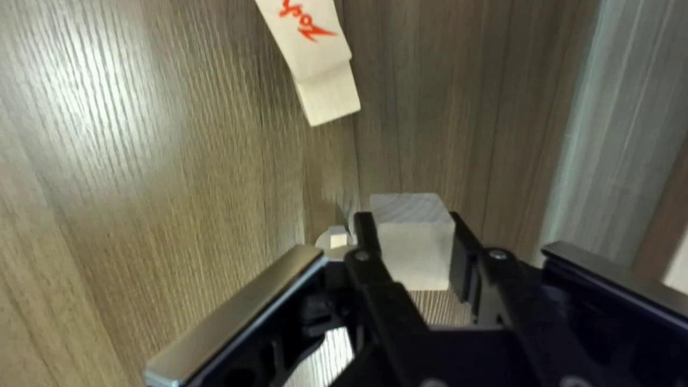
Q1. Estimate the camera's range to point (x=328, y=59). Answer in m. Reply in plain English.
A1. From the viewpoint of this photo, point (x=328, y=59) is 0.185 meters away.

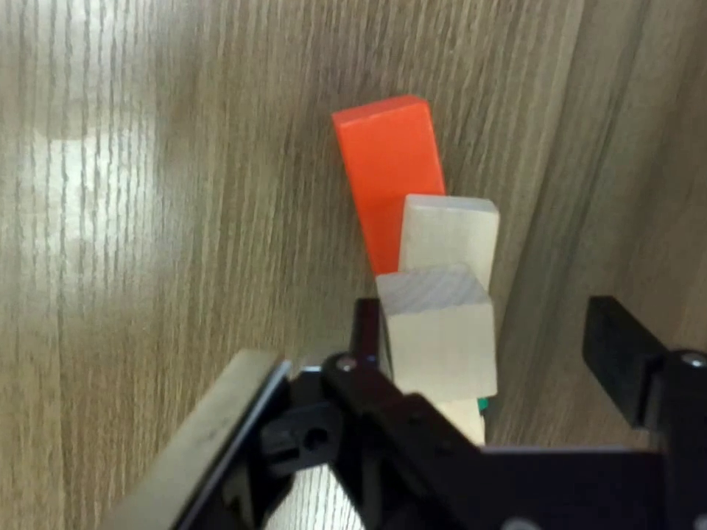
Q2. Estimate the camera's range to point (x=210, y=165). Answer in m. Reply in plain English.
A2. From the viewpoint of this photo, point (x=210, y=165) is 0.204 meters away.

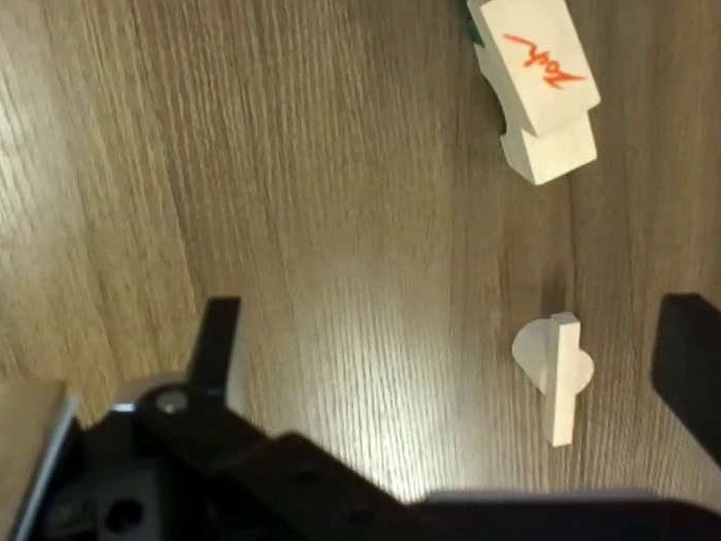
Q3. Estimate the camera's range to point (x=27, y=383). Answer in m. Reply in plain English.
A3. From the viewpoint of this photo, point (x=27, y=383) is 0.112 meters away.

